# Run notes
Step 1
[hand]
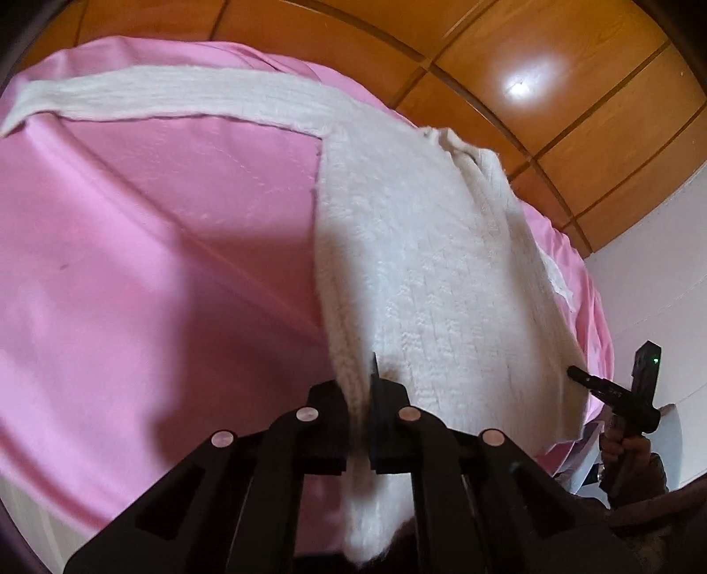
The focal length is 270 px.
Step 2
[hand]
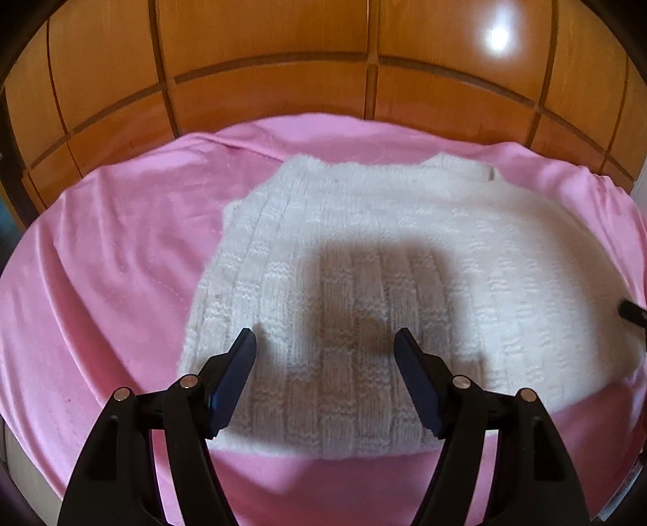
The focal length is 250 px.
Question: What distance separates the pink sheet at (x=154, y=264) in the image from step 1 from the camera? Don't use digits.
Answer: thirteen centimetres

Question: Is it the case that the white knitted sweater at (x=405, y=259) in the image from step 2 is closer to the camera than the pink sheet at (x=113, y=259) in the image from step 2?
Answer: yep

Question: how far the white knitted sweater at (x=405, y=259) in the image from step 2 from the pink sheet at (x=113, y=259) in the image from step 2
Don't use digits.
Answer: twenty-eight centimetres

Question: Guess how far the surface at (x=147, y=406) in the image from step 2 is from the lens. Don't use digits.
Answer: six centimetres

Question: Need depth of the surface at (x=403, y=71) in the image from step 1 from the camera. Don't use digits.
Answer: forty centimetres

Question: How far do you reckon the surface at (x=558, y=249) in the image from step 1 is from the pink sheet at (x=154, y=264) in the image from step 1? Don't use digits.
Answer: ninety-six centimetres

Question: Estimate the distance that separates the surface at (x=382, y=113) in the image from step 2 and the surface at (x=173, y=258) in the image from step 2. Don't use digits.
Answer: forty-one centimetres

